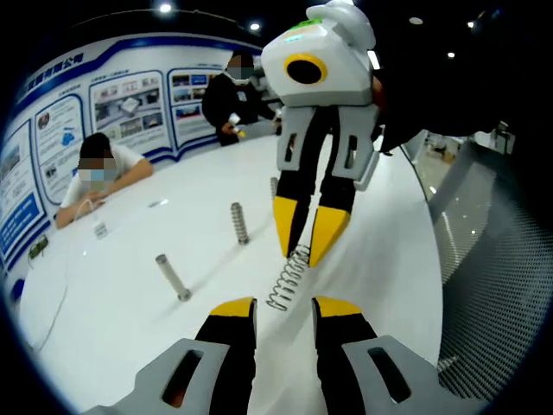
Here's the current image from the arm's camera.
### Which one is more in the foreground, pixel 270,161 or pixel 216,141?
pixel 270,161

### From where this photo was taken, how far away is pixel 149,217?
35 cm

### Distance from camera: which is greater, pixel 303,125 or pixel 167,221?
pixel 167,221

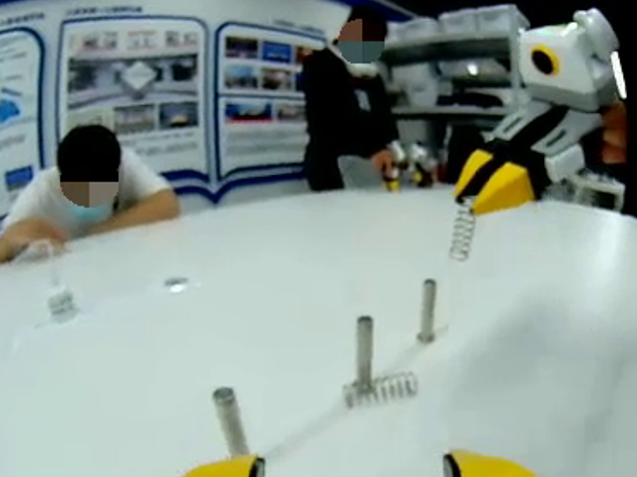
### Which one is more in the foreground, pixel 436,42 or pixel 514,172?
pixel 514,172

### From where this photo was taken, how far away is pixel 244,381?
26 cm

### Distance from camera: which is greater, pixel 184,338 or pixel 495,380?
pixel 184,338

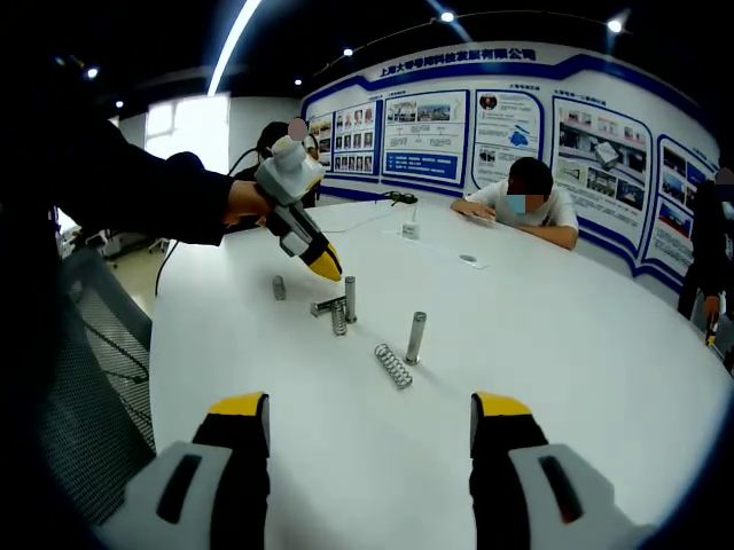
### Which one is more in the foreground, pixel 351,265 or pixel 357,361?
pixel 357,361

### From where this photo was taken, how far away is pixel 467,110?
174 cm

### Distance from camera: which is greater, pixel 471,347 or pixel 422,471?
pixel 471,347

